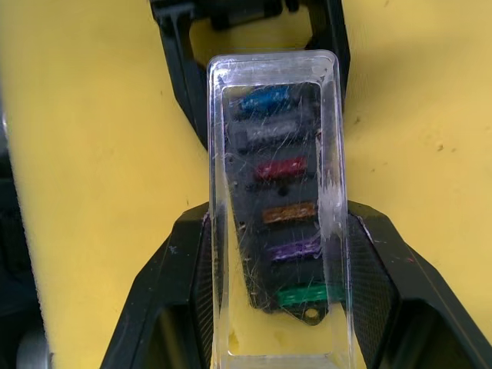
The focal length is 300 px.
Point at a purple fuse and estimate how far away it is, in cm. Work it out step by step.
Location: (308, 247)
Edge pixels: (270, 258), (320, 246)
Size in pixels = √((320 - 270)² + (258 - 246)²) = 51 px
Real size ≈ 1.6 cm
Depth = focal length × real size / size in pixels = 300 × 1.6 / 51 = 9.4 cm
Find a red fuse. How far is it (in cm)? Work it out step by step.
Location: (279, 169)
Edge pixels: (255, 173), (306, 165)
Size in pixels = √((306 - 255)² + (173 - 165)²) = 52 px
Real size ≈ 1.7 cm
Depth = focal length × real size / size in pixels = 300 × 1.7 / 52 = 9.8 cm
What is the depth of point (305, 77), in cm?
9.6
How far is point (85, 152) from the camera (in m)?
0.155
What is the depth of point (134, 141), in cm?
15.3
